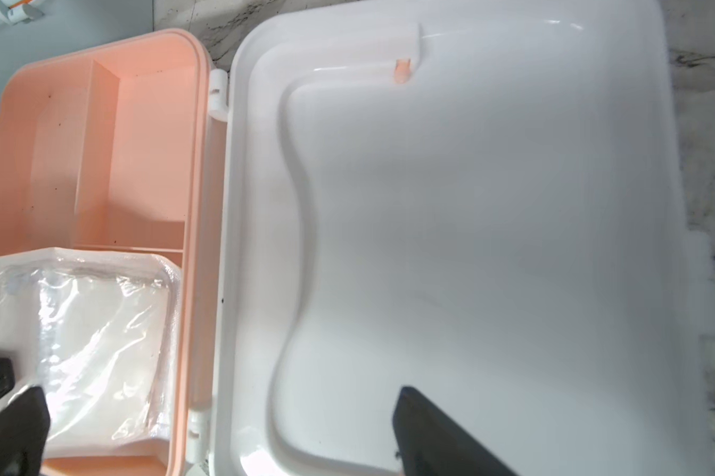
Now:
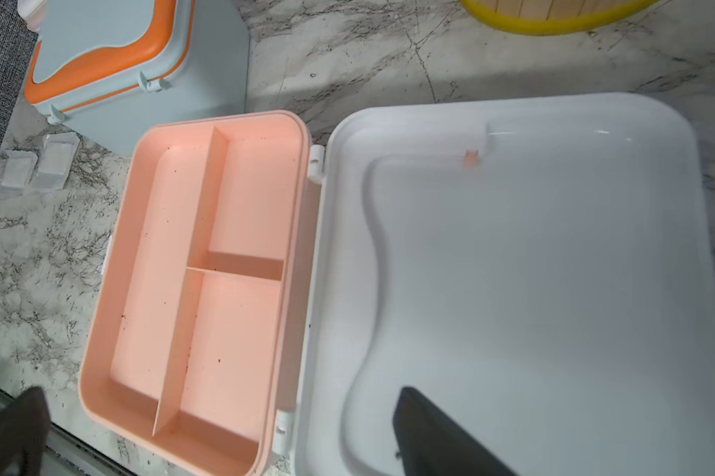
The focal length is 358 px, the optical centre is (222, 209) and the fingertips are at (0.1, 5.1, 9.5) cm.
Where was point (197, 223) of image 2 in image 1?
[83, 186]
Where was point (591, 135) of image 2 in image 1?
[540, 26]
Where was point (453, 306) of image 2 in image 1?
[389, 256]
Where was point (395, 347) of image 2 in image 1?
[327, 313]
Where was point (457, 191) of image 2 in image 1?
[388, 114]
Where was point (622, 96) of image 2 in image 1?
out of view
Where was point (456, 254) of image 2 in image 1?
[390, 192]
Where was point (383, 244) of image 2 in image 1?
[306, 190]
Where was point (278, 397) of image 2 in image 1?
[188, 394]
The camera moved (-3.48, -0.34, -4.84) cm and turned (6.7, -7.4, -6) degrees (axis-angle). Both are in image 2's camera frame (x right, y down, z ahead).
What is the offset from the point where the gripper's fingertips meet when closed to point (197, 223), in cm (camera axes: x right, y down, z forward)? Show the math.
In image 1: (83, 186)
Lens distortion: small
With the camera's turn undone = (83, 186) rotated by (-6.7, 7.4, 6) degrees = (135, 217)
Disparity in x = 135 - 197 = -62 px
Pixels from centre = 135 - 222 = -87 px
Depth = (focal length · move right - pixels from centre · move ahead) / disparity = (358 · (-3.48) - (-87) · (-4.84)) / (-62) = (-1245.84 - 421.08) / (-62) = -1666.92 / (-62) = 26.9 cm
Right of the camera = (x - centre x) · depth / focal length = (197 - 222) · 26.9 / 358 = -1.9 cm
Down from the camera = (y - centre y) · depth / focal length = (223 - 209) · 26.9 / 358 = 1.1 cm
Offset = (right, down, depth) - fingertips = (-1.9, 1.1, 26.9) - (0.1, 5.1, 9.5) = (-2.0, -4.0, 17.4) cm
Between the fingers? no
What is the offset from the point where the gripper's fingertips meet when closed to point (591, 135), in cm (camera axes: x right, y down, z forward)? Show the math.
In image 1: (540, 26)
Lens distortion: small, but non-square pixels can throw off triangulation
Estimated depth ≈ 18.8 cm
Right of the camera ≈ 19.5 cm
Down from the camera ≈ -3.6 cm
Offset = (right, down, depth) - fingertips = (19.5, -3.6, 18.8) - (0.1, 5.1, 9.5) = (19.4, -8.7, 9.3) cm
Between the fingers? no
